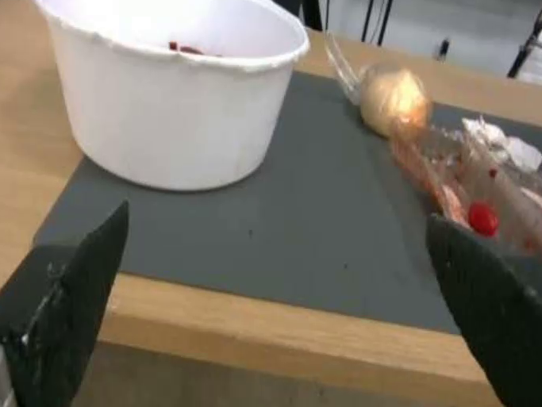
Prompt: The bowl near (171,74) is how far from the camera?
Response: Depth: 26.3 centimetres.

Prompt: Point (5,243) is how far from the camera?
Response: Depth: 24.4 centimetres.

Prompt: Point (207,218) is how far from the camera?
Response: Depth: 30.3 centimetres.

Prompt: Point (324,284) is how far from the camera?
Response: Depth: 28.1 centimetres.

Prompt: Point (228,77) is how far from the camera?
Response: Depth: 27.6 centimetres.

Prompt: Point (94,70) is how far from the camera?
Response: Depth: 27.0 centimetres.

